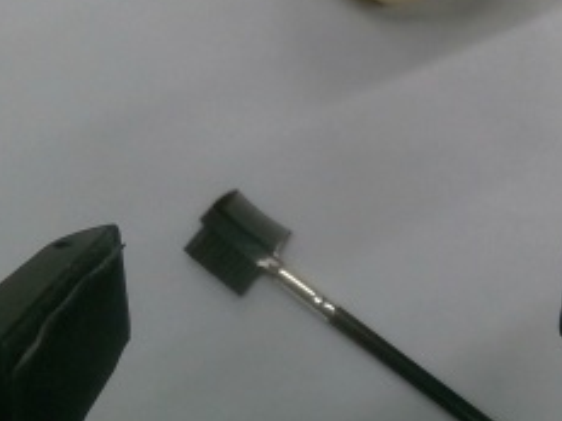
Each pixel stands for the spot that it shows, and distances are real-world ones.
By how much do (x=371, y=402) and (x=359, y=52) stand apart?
120 millimetres

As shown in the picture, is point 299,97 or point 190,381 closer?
point 190,381

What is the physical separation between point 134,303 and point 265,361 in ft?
0.140

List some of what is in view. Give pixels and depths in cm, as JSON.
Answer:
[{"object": "small comb brush", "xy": [241, 243], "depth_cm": 16.3}]

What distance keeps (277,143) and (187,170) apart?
0.031m

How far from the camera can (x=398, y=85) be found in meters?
0.187

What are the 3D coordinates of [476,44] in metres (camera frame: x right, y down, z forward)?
(0.073, -0.062, 0.195)

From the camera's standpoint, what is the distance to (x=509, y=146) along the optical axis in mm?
182

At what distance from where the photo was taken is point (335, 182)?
0.174m

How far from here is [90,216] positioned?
16.6cm

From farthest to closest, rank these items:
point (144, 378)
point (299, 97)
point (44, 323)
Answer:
point (299, 97), point (144, 378), point (44, 323)

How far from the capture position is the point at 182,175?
17.2 cm

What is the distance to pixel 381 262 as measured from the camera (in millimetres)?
166

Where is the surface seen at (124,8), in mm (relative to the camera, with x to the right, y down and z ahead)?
(-56, -73, 191)

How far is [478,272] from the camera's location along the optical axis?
167 millimetres

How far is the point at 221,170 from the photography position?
0.567 ft

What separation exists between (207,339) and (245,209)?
1.66 inches

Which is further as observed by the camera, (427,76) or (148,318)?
(427,76)
